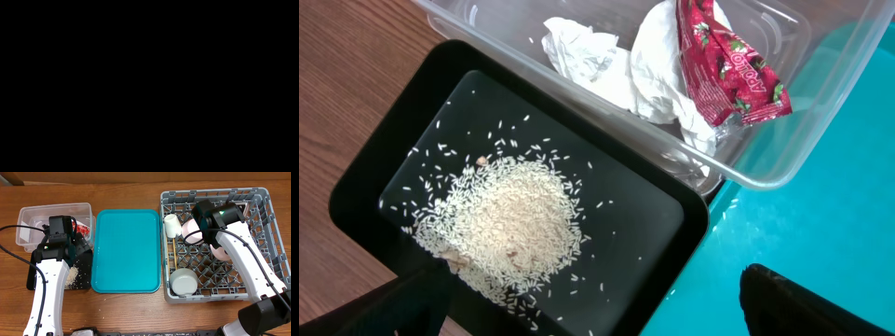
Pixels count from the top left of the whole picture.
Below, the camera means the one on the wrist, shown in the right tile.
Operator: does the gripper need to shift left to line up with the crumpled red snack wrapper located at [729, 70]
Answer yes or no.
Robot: No
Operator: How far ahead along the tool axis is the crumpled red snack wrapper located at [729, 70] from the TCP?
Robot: 14.8 cm
